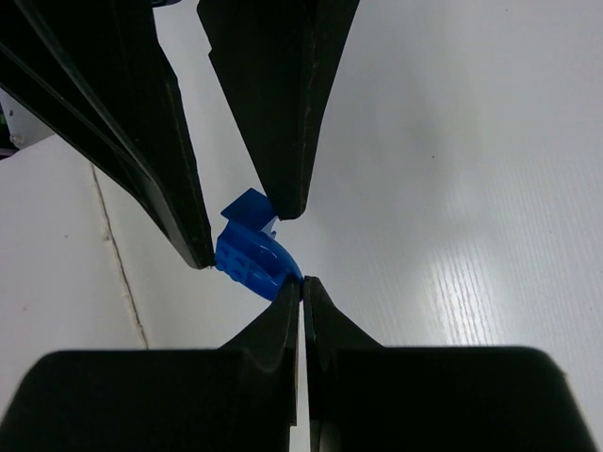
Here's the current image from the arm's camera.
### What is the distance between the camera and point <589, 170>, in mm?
267 mm

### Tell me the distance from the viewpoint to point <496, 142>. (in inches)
11.1 in

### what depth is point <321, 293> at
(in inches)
4.8 in

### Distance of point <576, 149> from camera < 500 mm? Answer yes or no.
yes

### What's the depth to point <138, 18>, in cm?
6.2 cm

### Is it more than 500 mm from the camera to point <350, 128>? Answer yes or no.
no

